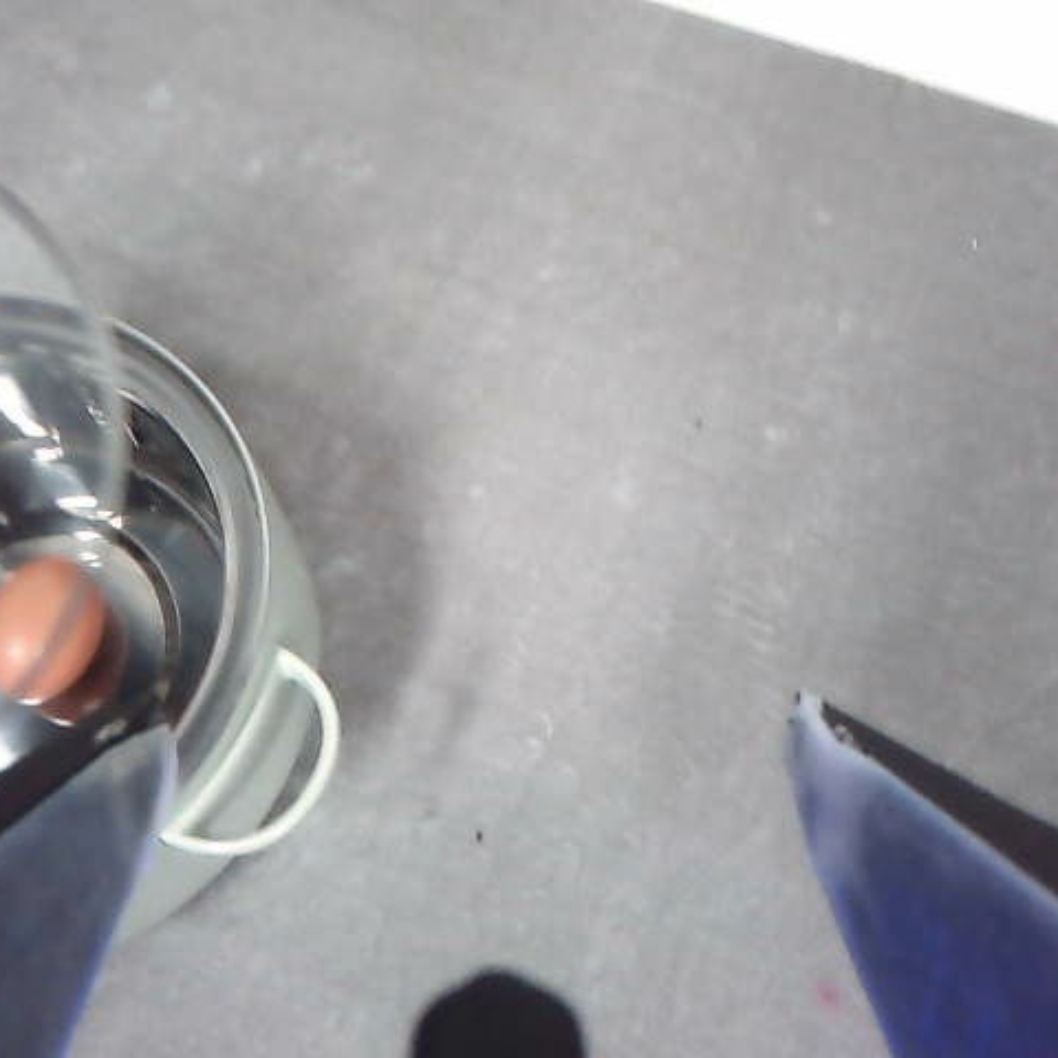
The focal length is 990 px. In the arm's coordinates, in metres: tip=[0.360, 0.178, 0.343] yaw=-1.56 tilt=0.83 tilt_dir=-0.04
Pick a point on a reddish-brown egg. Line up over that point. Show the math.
Reddish-brown egg: pixel (49, 631)
Going straight down, the gripper lands at: (429, 926)
Offset right in the image ≈ -0.151 m
Offset up in the image ≈ 0.097 m
Image right, in the arm's axes = (cos(yaw), sin(yaw)) = (cos(-1.56), sin(-1.56)) = (0.011, -1.000)
Image up, in the arm's axes = (-sin(yaw), cos(yaw)) = (1.000, 0.011)
Move = offset right × image right + offset up × image up = -0.151 × (0.011, -1.000) + 0.097 × (1.000, 0.011) = (0.095, 0.152) m
New position = tip + move = (0.360, 0.178) + (0.095, 0.152) = (0.455, 0.330) m
Length of the move = √(0.095² + 0.152²) = 0.179 m
Lined up before the move (within 0.02 m)? 0.179 ≥ 0.02, so no
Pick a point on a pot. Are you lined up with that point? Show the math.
Pot: pixel (278, 642)
Going straight down, the gripper lands at: (429, 926)
Offset right in the image ≈ -0.057 m
Offset up in the image ≈ 0.080 m
Image right, in the arm's axes = (cos(yaw), sin(yaw)) = (cos(-1.56), sin(-1.56)) = (0.011, -1.000)
Image up, in the arm's axes = (-sin(yaw), cos(yaw)) = (1.000, 0.011)
Move = offset right × image right + offset up × image up = -0.057 × (0.011, -1.000) + 0.080 × (1.000, 0.011) = (0.079, 0.058) m
New position = tip + move = (0.360, 0.178) + (0.079, 0.058) = (0.439, 0.236) m
Length of the move = √(0.079² + 0.058²) = 0.098 m
Lined up (within 0.02 m)? 0.098 ≥ 0.02, so no
